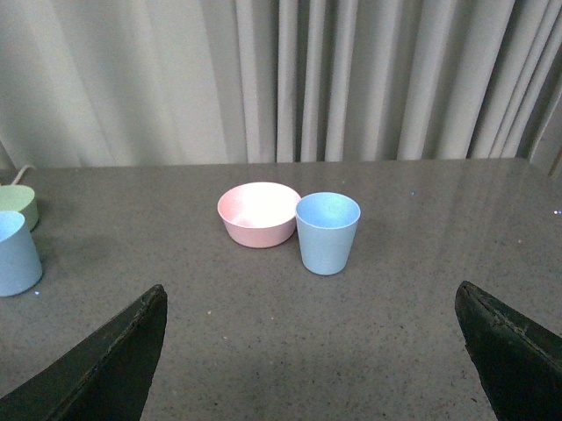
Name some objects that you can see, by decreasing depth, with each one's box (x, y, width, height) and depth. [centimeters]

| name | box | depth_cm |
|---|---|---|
| white curtain | [0, 0, 562, 168] | 62.2 |
| light green cup | [0, 185, 39, 46] | 55.5 |
| pink bowl | [218, 182, 82, 66] | 54.7 |
| light blue cup | [296, 192, 65, 83] | 45.9 |
| light blue cup | [0, 211, 42, 85] | 40.9 |

